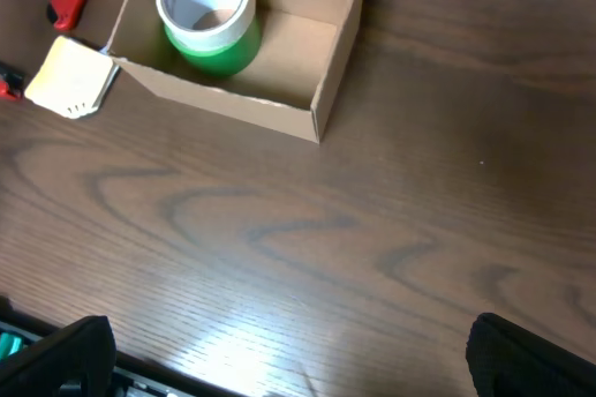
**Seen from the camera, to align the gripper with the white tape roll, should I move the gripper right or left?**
left

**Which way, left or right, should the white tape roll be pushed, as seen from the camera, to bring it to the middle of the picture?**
right

